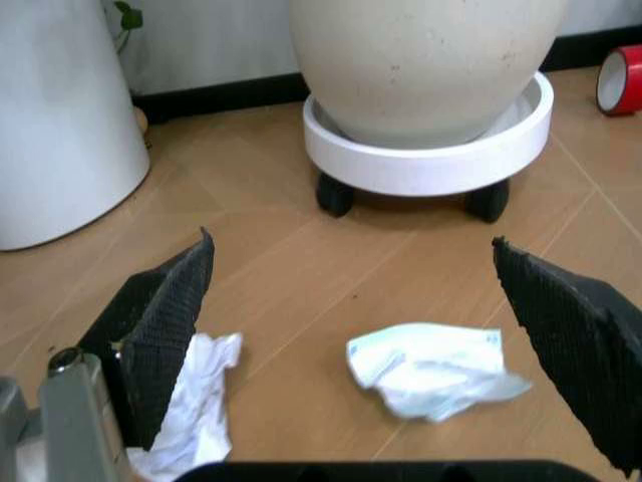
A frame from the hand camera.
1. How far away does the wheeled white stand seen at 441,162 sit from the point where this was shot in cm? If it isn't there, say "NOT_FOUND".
The wheeled white stand seen at 441,162 has a depth from the camera of 42.8cm.
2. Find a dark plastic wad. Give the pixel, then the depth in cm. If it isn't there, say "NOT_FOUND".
NOT_FOUND
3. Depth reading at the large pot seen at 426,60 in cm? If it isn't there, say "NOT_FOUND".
The z-distance from the camera to the large pot seen at 426,60 is 37.5cm.
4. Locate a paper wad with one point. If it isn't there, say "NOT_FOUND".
195,412
